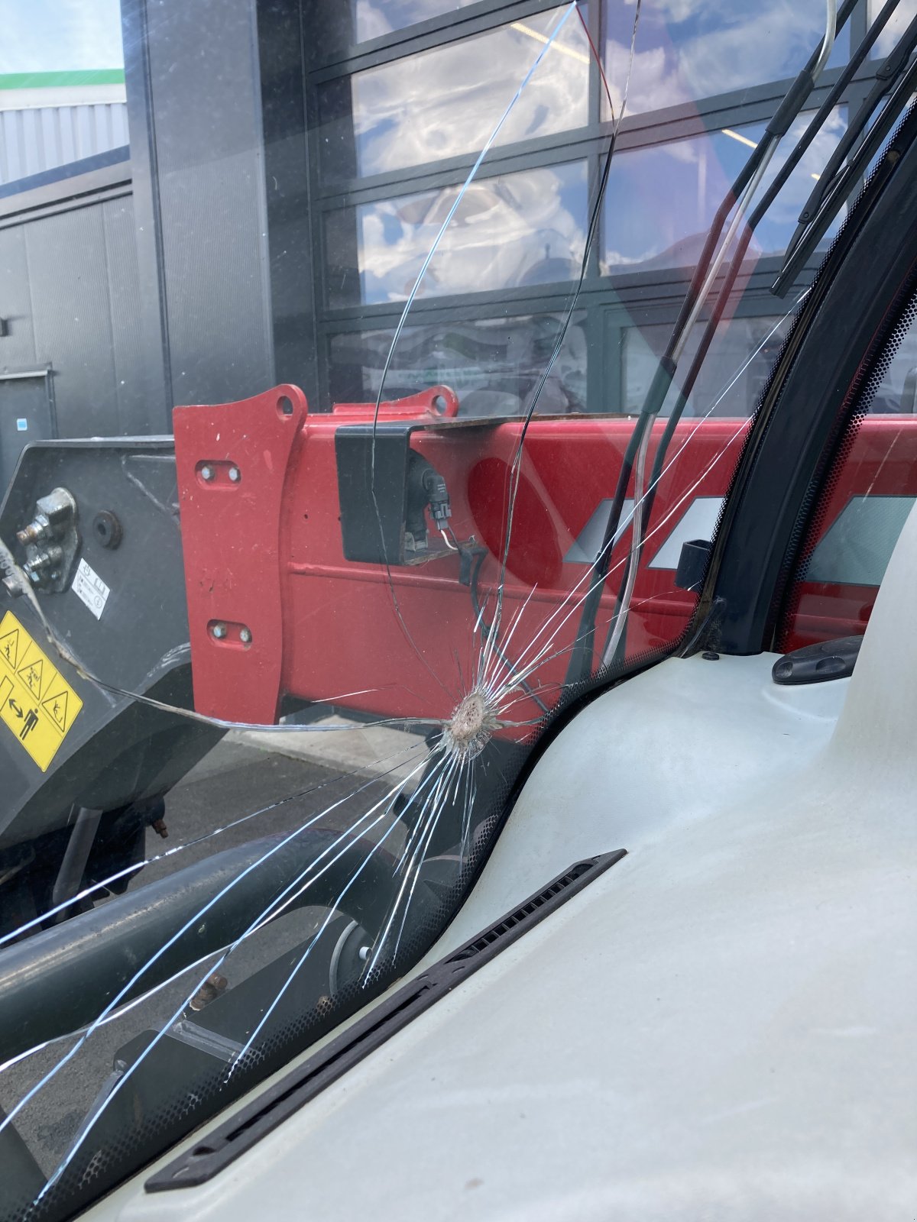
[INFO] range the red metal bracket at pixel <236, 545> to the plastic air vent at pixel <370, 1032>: 0.60 meters
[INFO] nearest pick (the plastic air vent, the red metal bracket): The plastic air vent
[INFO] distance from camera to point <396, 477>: 1.19 meters
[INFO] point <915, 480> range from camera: 1.24 meters
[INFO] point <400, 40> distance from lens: 1.22 meters
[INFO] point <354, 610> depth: 1.32 meters
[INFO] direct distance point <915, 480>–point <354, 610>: 0.58 meters
